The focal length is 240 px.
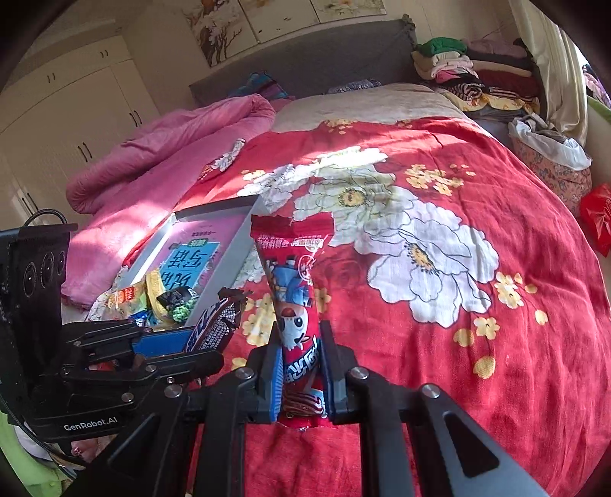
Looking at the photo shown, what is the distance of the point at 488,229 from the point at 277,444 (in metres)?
0.276

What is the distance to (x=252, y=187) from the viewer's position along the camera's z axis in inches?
17.24

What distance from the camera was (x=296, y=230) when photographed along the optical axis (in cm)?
9.7

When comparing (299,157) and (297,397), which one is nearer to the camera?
(297,397)

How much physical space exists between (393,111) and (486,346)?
2.612 feet

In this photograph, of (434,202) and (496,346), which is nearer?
(496,346)

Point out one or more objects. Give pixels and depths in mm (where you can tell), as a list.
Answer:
- chocolate bar (214, 325): 144 mm
- tray (225, 268): 268 mm
- wardrobe doors (76, 126)
- pink quilt (172, 153): 693 mm

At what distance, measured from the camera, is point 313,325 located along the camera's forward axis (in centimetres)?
9.7

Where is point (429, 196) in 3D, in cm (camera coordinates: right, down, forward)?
(15.3, -8.6, 24.7)

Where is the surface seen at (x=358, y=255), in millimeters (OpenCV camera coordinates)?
(53, -12, 224)

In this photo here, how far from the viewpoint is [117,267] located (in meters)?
0.418

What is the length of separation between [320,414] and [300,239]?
87 mm

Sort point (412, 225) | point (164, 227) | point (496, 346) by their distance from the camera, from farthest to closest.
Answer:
point (164, 227) → point (412, 225) → point (496, 346)

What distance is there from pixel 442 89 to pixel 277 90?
129.8 cm

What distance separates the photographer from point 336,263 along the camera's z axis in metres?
0.228

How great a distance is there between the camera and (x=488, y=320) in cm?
14.0

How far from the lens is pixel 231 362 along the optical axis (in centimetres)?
19.8

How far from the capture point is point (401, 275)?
0.638 feet
